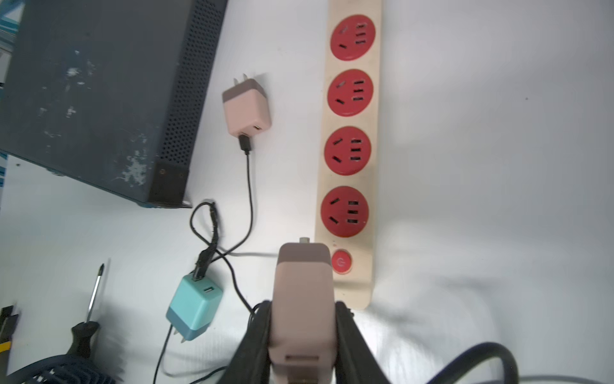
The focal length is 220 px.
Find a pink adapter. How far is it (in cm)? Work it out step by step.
Location: (246, 103)
Edges: (224, 109), (267, 102)
Size in pixels = √((267 − 224)² + (109 − 102)²) = 44 px
Actual size ≈ 4.5 cm
Distance = focal length × actual size / size in pixels = 220 × 4.5 / 44 = 22.5 cm
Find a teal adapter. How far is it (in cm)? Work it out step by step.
Location: (192, 308)
Edges: (173, 298), (213, 316)
Size in pixels = √((213 − 173)² + (316 − 298)²) = 44 px
Actual size ≈ 4.5 cm
Distance = focal length × actual size / size in pixels = 220 × 4.5 / 44 = 22.5 cm
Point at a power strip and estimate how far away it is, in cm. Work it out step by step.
Location: (348, 147)
Edges: (320, 152), (376, 154)
Size in pixels = √((376 − 320)² + (154 − 152)²) = 56 px
Actual size ≈ 4.4 cm
Distance = focal length × actual size / size in pixels = 220 × 4.4 / 56 = 17.3 cm
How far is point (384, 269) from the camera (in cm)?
18.0
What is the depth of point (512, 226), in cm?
15.4
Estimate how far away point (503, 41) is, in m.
0.167
